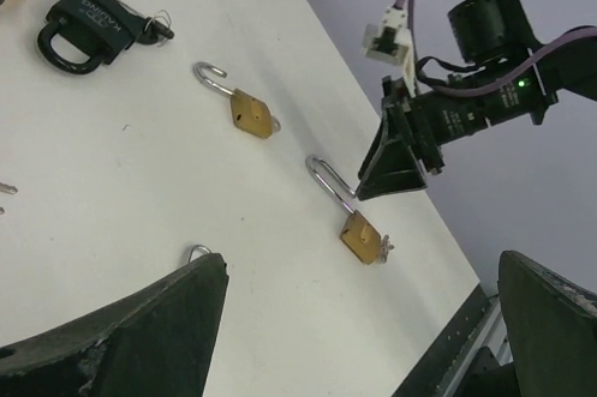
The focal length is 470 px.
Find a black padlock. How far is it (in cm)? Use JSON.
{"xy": [89, 16], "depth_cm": 35.8}
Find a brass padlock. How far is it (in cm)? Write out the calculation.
Pixel: (372, 248)
Edges: (306, 161), (382, 261)
Span in pixels = √((382 - 306)² + (261 - 161)²) = 126 px
Physical span ≈ 14.7 cm
Distance from the camera = focal length · physical span / span in pixels = 470 · 14.7 / 126 = 54.8 cm
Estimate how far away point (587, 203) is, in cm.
75.4
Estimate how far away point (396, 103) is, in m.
0.440
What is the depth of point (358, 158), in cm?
65.8
